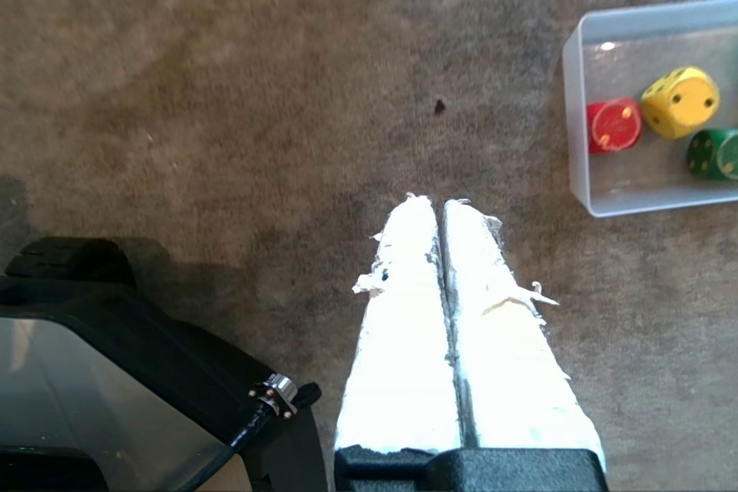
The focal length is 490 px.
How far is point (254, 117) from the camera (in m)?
0.508
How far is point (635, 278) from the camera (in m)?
0.534
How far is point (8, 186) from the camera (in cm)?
52.9
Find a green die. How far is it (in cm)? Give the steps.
Pixel: (724, 156)
Edges: (726, 129), (726, 180)
Apparent size = 180 - 129 = 51 px
Physical size ≈ 4.7 cm
Distance = focal length · physical size / apparent size = 490 · 4.7 / 51 = 45.2 cm
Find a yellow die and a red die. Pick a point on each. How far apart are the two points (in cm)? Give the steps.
Yellow die: at (680, 99), depth ≈ 44.5 cm
Red die: at (612, 114), depth ≈ 44.8 cm
Difference in the image plane ≈ 6.3 cm
Depth difference = 44.8 - 44.5 = 0.3 cm
Straight-line distance = √(difference in the image plane² + depth difference²) = √(6.3² + 0.3²) = 6.3 cm
